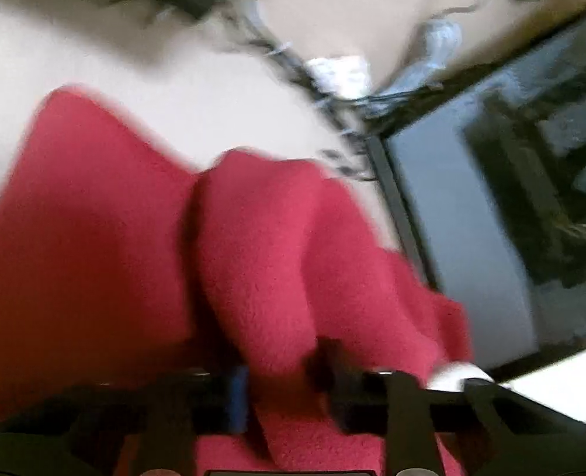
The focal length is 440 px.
Point (352, 40) appears at a camera distance of five hundred three millimetres.
Seen from the camera, the dark glossy screen seen at (567, 200) lies at a depth of four hundred seven millimetres.
The camera's distance to point (297, 156) comes out to four hundred eighteen millimetres.
The camera's distance to point (166, 40) comes out to three hundred thirty millimetres.
